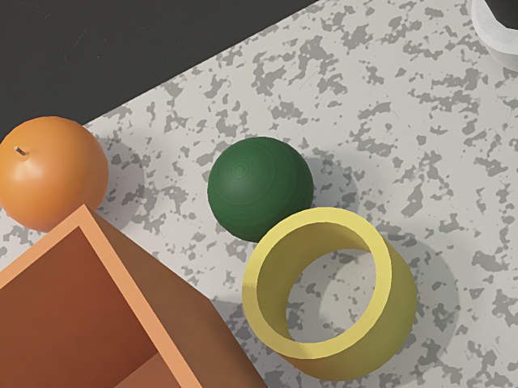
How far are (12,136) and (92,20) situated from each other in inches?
35.34

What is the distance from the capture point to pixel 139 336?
1.07 metres

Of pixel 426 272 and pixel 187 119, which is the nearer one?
pixel 426 272

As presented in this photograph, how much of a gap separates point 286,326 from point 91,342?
121mm

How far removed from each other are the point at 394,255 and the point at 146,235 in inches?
7.58

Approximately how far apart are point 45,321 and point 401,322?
0.688 feet

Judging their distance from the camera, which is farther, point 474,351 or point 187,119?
point 187,119

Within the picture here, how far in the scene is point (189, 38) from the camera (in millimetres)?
1946

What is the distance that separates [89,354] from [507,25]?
32.4 centimetres

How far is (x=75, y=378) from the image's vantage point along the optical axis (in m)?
1.07

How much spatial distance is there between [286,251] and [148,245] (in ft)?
0.39

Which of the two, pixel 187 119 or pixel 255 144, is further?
pixel 187 119

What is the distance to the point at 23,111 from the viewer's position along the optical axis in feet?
6.56

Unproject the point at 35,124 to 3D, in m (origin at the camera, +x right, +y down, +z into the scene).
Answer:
(-0.146, -0.045, 1.126)

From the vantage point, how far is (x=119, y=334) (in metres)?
1.06

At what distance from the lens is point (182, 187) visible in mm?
1142

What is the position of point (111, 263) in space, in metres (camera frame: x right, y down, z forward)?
(-0.080, 0.038, 0.937)

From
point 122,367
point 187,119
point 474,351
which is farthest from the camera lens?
point 187,119

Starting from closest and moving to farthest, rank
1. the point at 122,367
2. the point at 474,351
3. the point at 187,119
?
the point at 474,351 < the point at 122,367 < the point at 187,119

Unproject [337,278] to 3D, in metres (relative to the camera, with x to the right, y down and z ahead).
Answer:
(0.049, 0.053, 1.072)

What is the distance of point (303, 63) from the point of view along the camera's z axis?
3.743ft

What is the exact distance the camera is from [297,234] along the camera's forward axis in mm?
1047

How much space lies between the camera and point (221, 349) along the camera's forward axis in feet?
3.32
